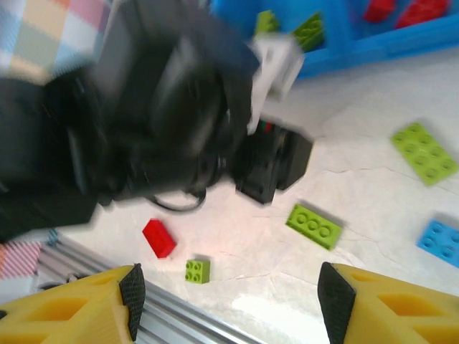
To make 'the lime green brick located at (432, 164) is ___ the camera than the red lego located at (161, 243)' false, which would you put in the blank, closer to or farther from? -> farther from
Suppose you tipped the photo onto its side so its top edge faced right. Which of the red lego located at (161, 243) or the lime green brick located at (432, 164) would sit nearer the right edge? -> the lime green brick
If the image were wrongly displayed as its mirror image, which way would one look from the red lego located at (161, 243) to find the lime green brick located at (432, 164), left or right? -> left
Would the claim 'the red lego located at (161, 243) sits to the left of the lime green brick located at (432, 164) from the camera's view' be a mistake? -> no
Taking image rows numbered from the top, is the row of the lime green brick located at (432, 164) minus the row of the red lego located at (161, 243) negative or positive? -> negative
